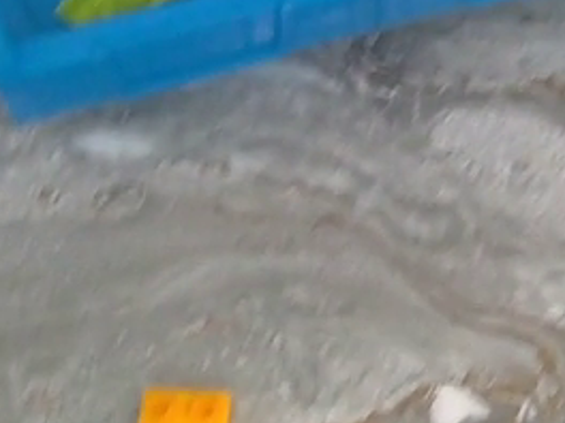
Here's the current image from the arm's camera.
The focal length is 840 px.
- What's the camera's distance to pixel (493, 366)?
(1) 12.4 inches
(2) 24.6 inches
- (1) 12.4 inches
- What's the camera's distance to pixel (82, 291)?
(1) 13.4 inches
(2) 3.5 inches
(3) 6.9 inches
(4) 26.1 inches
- (1) 13.4 inches
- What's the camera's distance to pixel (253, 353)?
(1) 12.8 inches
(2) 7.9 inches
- (1) 12.8 inches
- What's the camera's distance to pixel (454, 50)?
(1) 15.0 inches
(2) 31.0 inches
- (1) 15.0 inches
